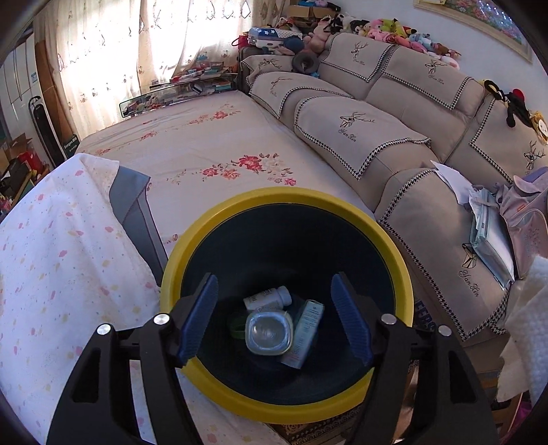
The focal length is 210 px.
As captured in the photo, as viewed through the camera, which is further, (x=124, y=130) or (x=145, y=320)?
(x=124, y=130)

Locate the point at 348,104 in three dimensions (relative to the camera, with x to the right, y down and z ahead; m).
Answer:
(0.424, -0.669, 0.969)

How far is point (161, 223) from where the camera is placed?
2.589ft

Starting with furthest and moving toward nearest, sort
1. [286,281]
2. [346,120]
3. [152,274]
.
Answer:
[346,120]
[286,281]
[152,274]

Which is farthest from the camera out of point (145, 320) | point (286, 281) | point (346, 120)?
point (346, 120)

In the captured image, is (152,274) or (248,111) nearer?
(152,274)

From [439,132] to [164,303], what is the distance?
136.1 cm

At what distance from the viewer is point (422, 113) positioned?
0.878 m

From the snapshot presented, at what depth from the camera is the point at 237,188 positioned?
0.933 metres

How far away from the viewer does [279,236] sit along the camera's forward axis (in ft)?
0.876

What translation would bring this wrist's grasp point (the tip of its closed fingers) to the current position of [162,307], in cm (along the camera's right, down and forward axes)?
(-9.1, 3.4, 1.8)

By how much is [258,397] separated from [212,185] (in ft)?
2.996

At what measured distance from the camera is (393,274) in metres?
0.188

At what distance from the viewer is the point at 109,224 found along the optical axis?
6.66 inches

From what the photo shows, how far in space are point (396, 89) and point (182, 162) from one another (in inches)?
55.55

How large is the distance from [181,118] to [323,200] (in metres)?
1.665

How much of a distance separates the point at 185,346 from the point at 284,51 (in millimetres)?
2144

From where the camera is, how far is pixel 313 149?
3.796 feet

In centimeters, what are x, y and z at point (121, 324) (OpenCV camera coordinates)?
(-12.0, 7.9, 12.2)

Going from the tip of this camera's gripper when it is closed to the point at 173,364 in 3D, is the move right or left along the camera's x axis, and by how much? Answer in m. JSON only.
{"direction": "left", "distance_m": 0.033}

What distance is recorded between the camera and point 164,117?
4.844ft

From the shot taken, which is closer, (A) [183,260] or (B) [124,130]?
(A) [183,260]

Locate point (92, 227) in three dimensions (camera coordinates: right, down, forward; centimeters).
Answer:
(-18.0, 0.2, 15.4)

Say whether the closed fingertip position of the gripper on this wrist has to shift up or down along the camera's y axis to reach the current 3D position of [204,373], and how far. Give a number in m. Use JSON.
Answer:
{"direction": "down", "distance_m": 0.077}

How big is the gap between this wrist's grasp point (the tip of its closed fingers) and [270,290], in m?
0.251

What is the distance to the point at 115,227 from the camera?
0.574 ft

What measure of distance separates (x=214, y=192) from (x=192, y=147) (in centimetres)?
45.2
